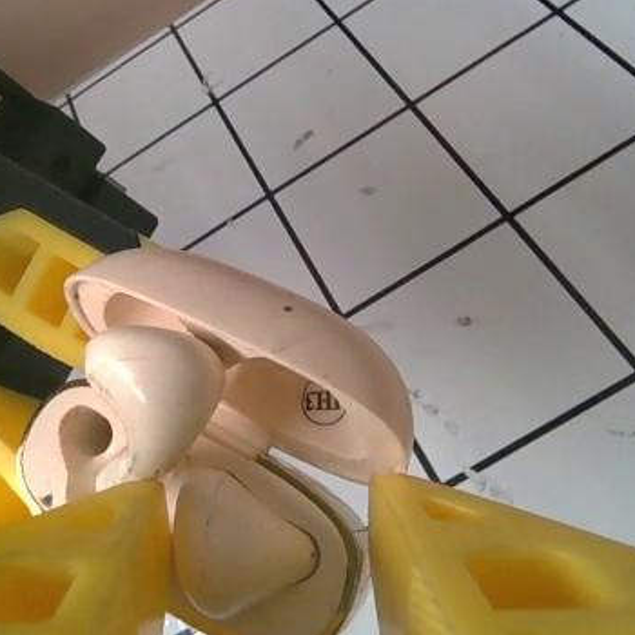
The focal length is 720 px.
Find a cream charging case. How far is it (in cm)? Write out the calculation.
Location: (271, 556)
Opposite edges: (172, 553), (269, 283)
Size in the image = √((269 − 172)² + (553 − 283)²) = 287 px
Physical size ≈ 3.8 cm
Distance from the camera = focal length × physical size / size in the image = 720 × 3.8 / 287 = 9.5 cm
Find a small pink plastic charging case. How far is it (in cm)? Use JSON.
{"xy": [282, 334], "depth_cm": 9.7}
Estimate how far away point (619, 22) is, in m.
0.396
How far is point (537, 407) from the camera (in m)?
0.315
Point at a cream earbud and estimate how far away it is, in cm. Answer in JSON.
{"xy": [117, 429], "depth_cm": 10.1}
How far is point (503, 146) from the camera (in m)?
0.389
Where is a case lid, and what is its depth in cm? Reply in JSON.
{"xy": [334, 383], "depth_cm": 9.5}
